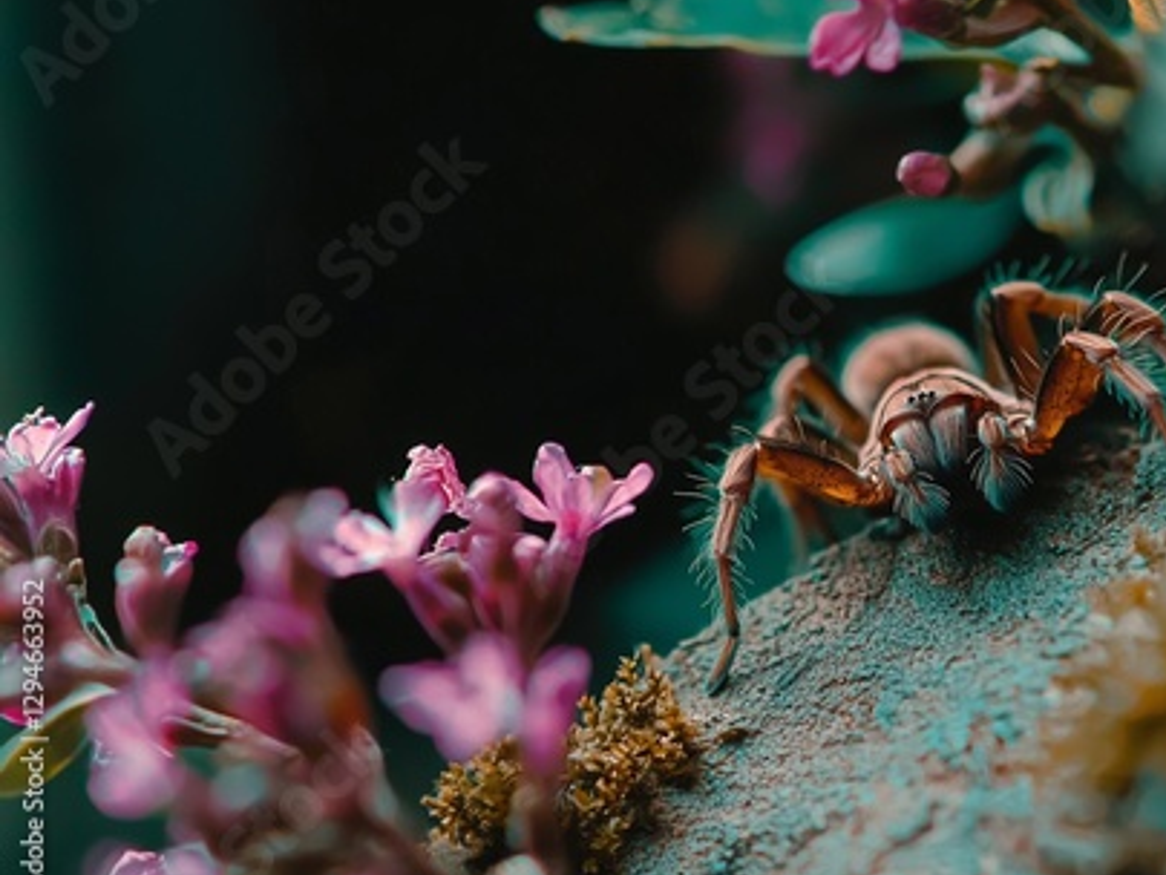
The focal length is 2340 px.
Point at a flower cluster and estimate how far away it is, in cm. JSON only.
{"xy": [487, 594], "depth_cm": 18.2}
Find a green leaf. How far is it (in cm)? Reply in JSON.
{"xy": [752, 18], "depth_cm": 24.2}
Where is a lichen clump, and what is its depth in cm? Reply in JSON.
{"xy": [594, 775], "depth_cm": 20.0}
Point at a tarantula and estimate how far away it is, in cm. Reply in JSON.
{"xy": [951, 415], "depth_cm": 21.8}
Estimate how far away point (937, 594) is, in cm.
20.9
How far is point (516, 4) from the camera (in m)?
0.278
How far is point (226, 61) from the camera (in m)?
0.281
